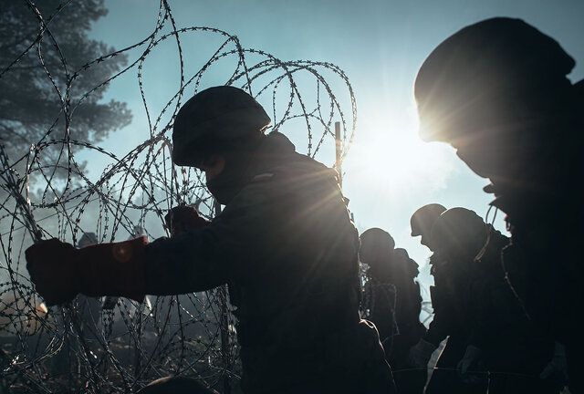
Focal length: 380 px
[request] Find the true width of the uniform sleeve at (x=212, y=247). In inches, please. Just the number.
[reply] 6.4
[request] Width across the orange glove at (x=87, y=270), please. In inches, please. Just the number.
[reply] 5.1
[request] Estimate the distance that separates the uniform sleeve at (x=212, y=247) and the orange glove at (x=87, y=270). In inches, please. Just the number.
[reply] 13.2
